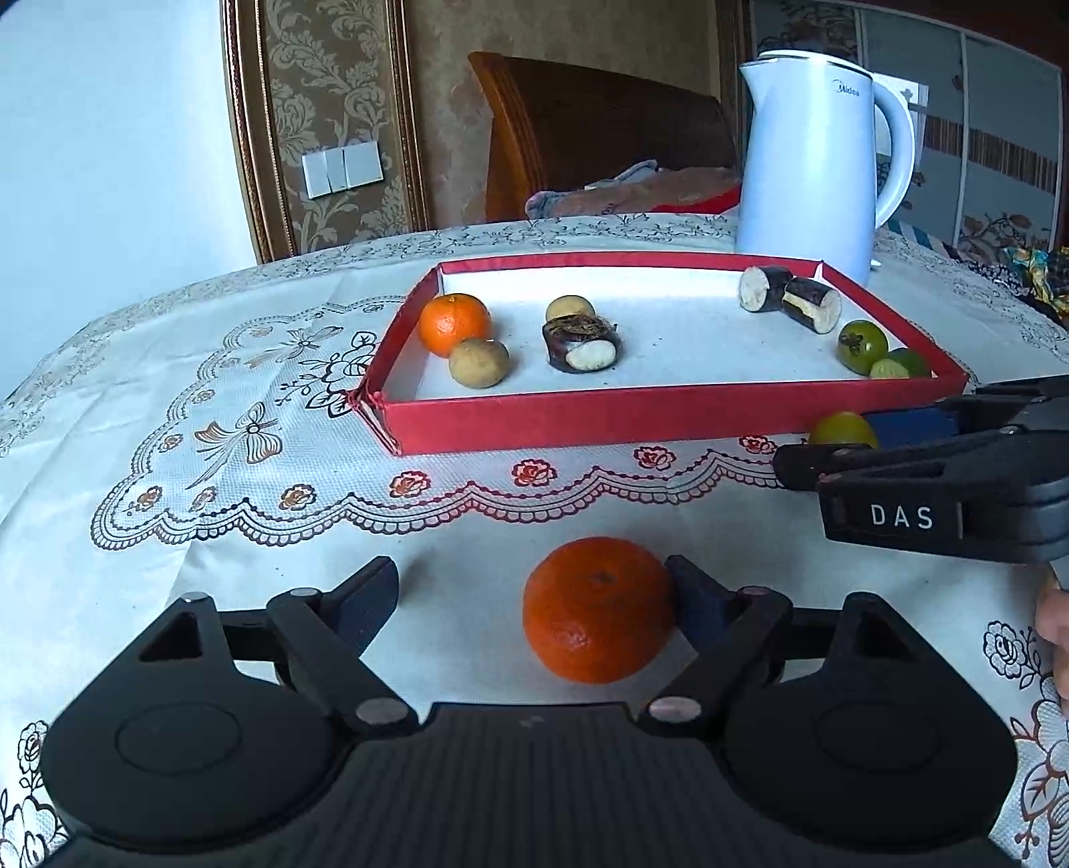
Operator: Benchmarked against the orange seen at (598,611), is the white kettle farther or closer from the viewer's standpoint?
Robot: Farther
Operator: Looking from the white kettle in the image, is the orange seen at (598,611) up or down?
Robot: Down
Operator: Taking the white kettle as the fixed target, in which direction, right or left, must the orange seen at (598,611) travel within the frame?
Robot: Right
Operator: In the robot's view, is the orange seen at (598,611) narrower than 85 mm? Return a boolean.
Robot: True
